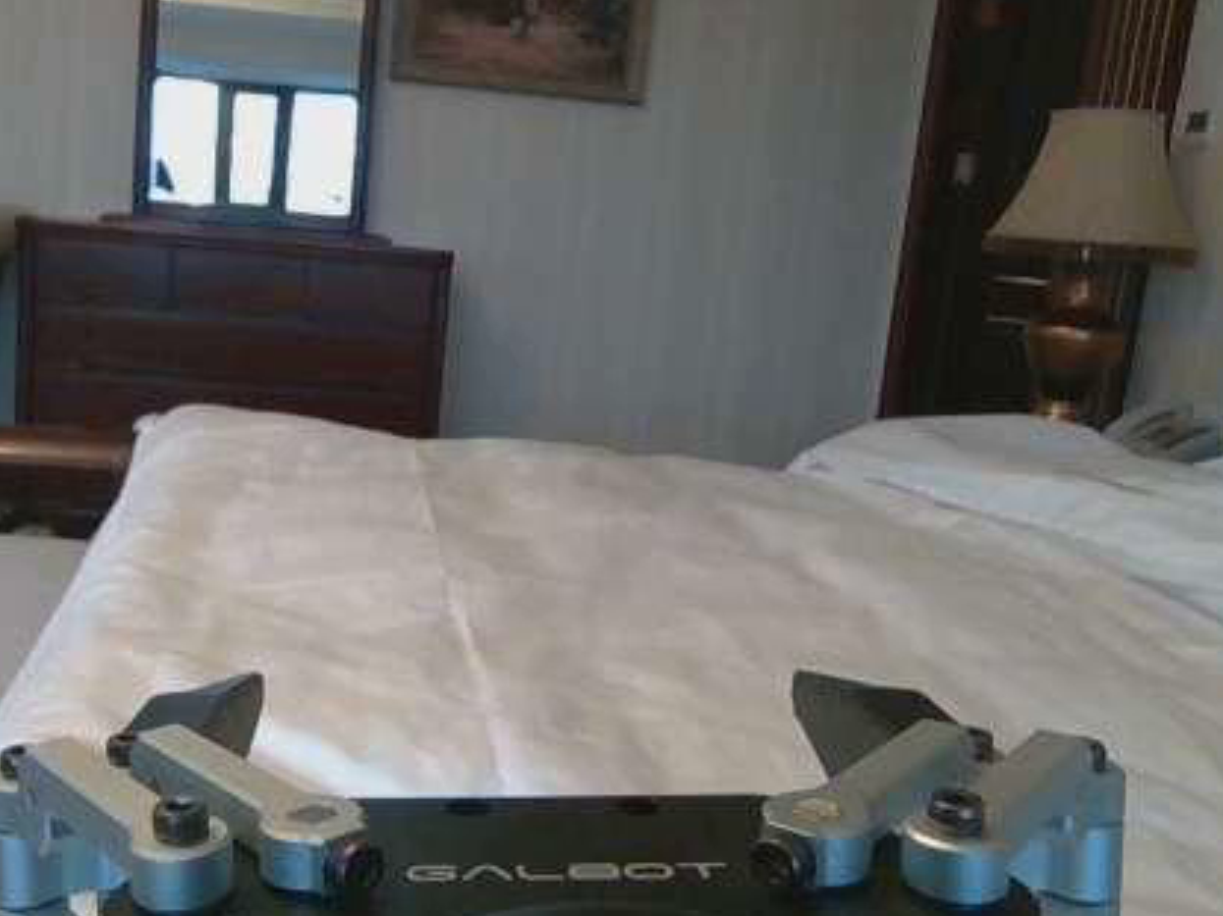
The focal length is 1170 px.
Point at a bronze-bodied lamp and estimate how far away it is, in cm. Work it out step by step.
Location: (1100, 207)
Opposite edges: (1028, 356), (1162, 117)
Apparent size = √((1162 − 1028)² + (356 − 117)²) = 274 px
Real size ≈ 57.1 cm
Depth = focal length × real size ÷ apparent size = 1170 × 57.1 ÷ 274 = 243.8 cm
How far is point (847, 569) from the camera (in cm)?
114.2
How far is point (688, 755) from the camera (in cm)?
70.7
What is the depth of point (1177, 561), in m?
1.19
